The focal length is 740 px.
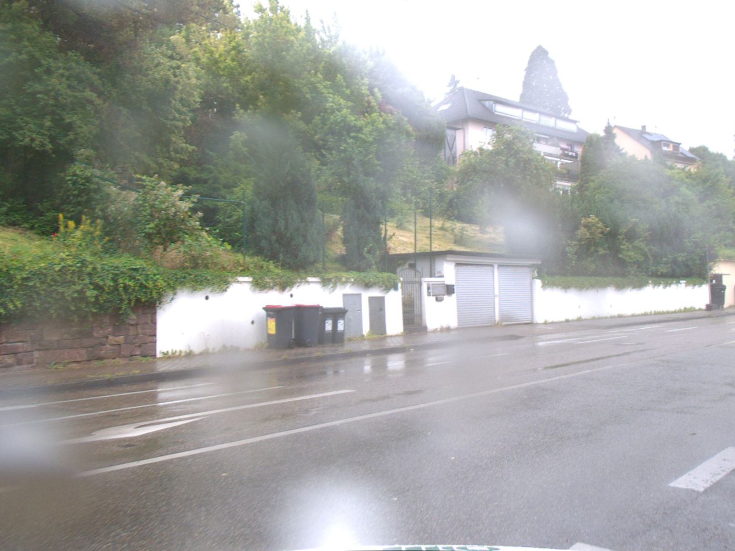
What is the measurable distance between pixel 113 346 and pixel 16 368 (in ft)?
6.42

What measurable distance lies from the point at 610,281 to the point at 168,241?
21839 mm

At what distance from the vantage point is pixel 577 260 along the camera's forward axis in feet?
101

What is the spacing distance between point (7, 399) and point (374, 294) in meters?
11.8

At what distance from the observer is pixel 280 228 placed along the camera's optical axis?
64.5 feet

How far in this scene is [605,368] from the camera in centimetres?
1193

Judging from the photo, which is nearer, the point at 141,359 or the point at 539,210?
the point at 141,359

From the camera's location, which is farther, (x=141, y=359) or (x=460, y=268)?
(x=460, y=268)

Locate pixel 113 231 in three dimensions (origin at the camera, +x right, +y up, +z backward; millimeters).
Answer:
(-6019, 996, -17928)

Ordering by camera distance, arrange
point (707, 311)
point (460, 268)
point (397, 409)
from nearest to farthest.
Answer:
point (397, 409)
point (460, 268)
point (707, 311)

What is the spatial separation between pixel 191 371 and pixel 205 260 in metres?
4.04

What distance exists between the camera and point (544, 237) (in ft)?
96.8

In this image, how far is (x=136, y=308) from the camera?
16.0 meters

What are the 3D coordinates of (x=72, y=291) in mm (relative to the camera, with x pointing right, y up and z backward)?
(-5643, -291, -14490)

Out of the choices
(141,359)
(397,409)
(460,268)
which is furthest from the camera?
(460,268)

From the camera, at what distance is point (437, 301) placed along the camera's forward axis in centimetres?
2433

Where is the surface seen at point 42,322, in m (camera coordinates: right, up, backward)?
(-6.16, -0.84, -14.38)

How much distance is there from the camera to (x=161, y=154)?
93.8 ft

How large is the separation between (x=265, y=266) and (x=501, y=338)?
24.7 feet

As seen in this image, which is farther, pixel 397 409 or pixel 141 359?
pixel 141 359

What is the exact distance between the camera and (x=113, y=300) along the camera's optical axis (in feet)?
50.4

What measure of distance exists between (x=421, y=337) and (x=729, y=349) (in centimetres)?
844

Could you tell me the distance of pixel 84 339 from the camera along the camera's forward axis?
15069 mm
